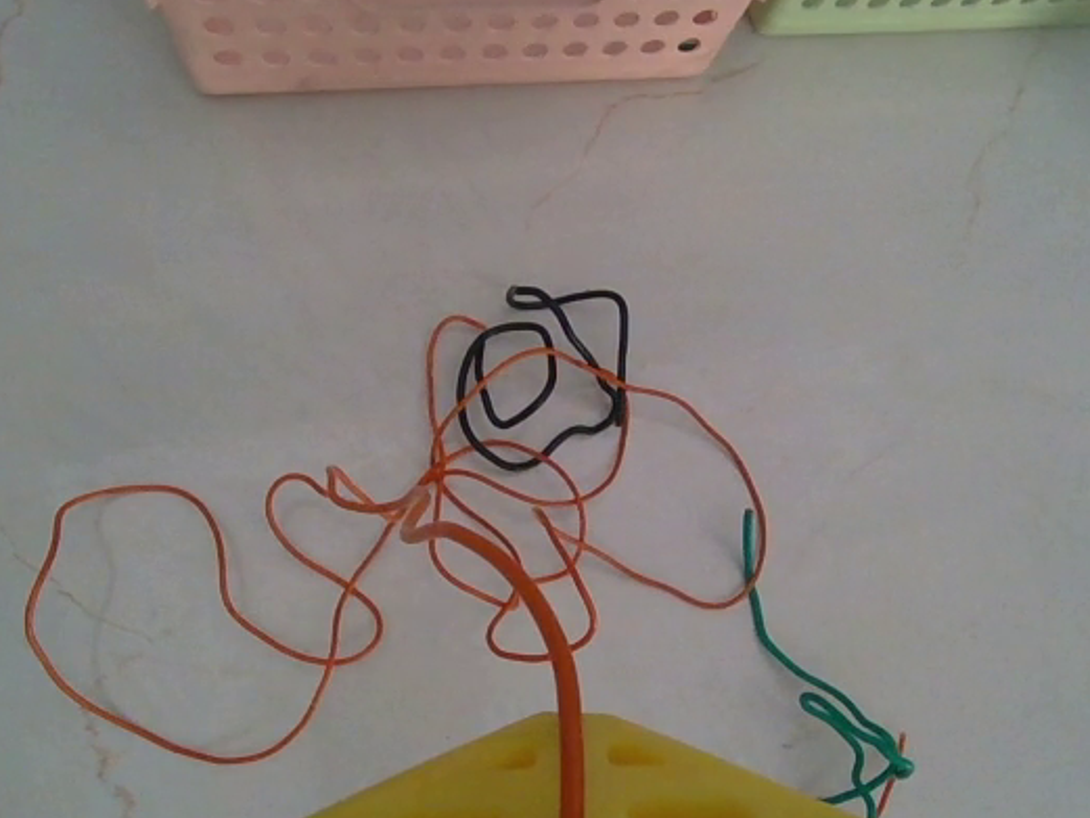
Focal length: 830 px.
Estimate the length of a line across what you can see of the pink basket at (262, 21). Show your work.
Real size ≈ 18.7 cm
Edges: (168, 21), (735, 21)
Apparent size = 735 − 168 = 567 px
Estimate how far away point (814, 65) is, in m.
0.34
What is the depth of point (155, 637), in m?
0.25
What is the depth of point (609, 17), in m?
0.27
